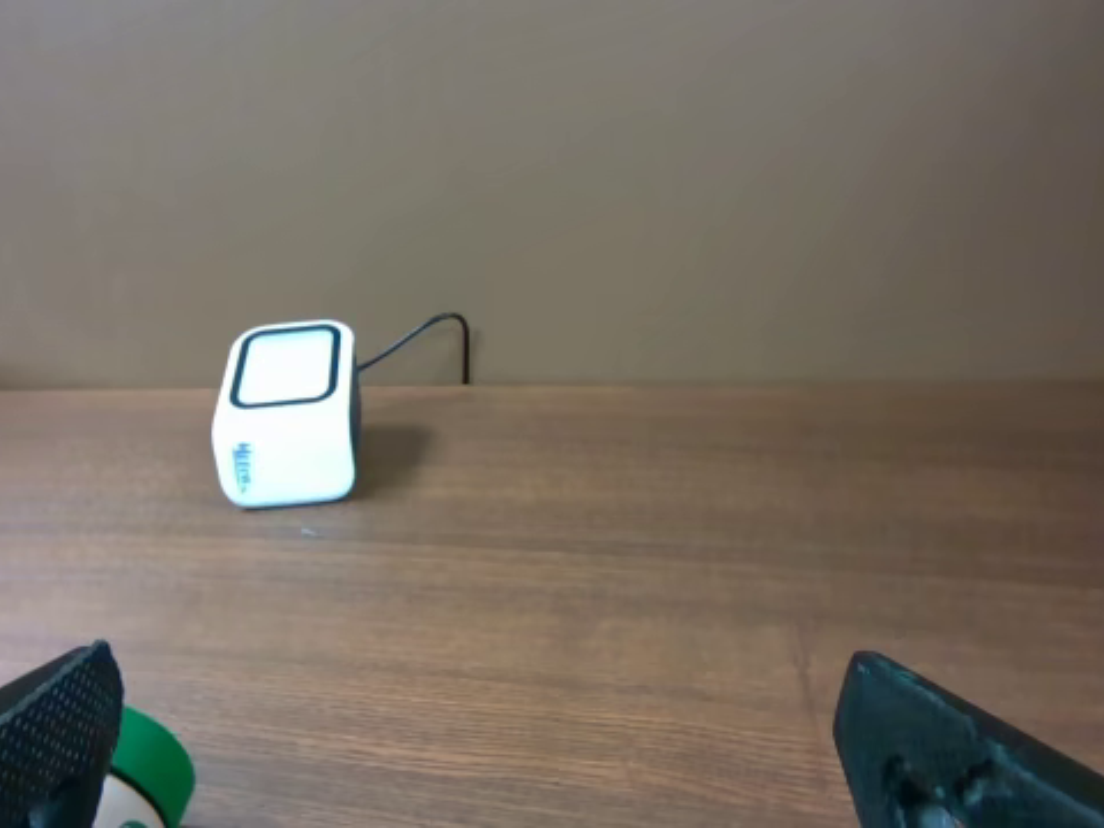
1. Would a 4 centimetres slot accommodate the white rounded-square barcode scanner widthwise? Answer yes or no.
No
